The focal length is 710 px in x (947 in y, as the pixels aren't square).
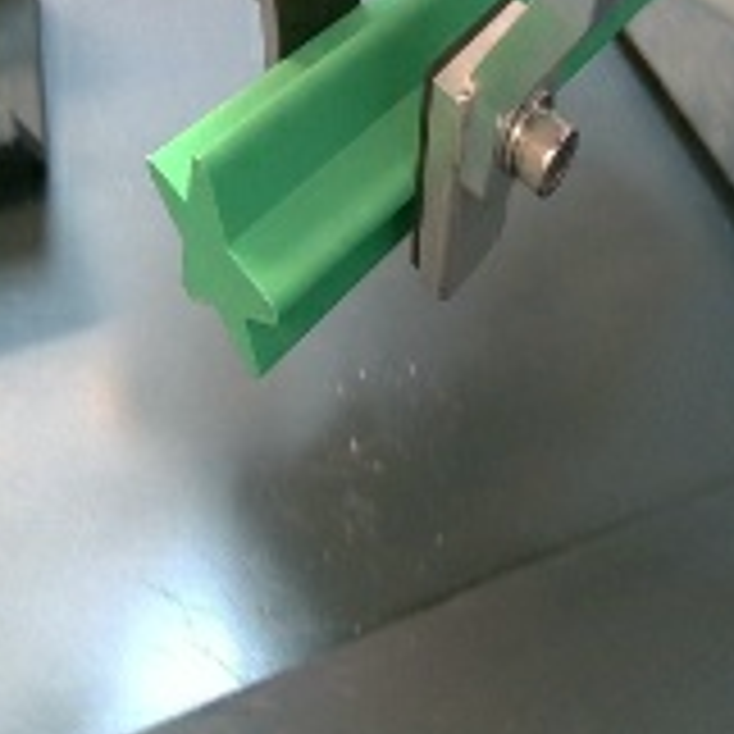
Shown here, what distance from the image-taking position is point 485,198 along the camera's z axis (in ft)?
0.40

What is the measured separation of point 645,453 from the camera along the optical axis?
187mm

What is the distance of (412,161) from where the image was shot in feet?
0.45

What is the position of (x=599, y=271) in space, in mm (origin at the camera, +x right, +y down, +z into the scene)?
(69, -22, 213)

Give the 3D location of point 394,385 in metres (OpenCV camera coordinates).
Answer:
(0.007, 0.004, 0.195)

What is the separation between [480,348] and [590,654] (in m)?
0.08

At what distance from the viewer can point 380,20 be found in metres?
0.14

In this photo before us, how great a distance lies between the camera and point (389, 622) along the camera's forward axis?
6.58 inches

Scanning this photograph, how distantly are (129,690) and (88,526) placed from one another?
0.03 metres

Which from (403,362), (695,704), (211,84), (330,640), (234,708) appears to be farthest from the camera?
(211,84)

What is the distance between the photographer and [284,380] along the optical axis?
0.636ft

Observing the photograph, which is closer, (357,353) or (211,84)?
(357,353)

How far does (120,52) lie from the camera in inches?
10.05

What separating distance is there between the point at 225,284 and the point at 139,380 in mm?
74

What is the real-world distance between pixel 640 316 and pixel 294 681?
12.6 centimetres

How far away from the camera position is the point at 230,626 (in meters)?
0.17

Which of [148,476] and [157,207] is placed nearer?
[148,476]

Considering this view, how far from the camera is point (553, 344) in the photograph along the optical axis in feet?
0.66

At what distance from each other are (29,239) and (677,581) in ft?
0.62

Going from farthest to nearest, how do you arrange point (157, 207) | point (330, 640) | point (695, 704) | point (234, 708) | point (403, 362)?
1. point (157, 207)
2. point (403, 362)
3. point (330, 640)
4. point (234, 708)
5. point (695, 704)

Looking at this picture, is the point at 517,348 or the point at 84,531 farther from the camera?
the point at 517,348

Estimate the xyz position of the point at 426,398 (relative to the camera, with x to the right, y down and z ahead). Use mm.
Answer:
(16, 6, 193)

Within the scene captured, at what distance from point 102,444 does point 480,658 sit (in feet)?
0.35
